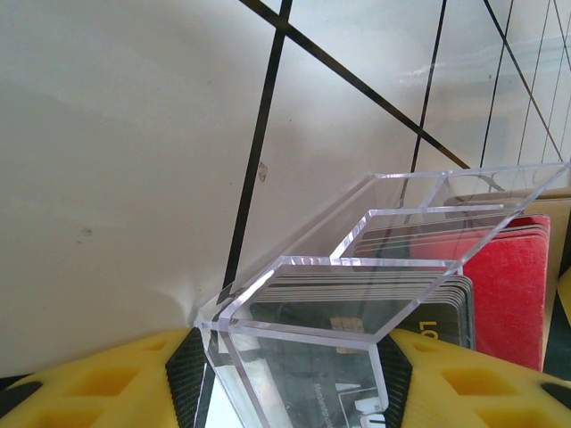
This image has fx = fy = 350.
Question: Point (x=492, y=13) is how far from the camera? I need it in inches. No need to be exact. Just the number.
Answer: 9

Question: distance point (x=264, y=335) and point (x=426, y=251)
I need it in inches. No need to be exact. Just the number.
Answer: 2

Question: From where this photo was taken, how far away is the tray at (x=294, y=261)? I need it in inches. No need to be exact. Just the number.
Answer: 4

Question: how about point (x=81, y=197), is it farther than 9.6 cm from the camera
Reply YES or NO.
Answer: NO.

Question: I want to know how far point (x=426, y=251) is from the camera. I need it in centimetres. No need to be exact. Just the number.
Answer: 10

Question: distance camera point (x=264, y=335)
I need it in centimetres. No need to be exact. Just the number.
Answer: 9

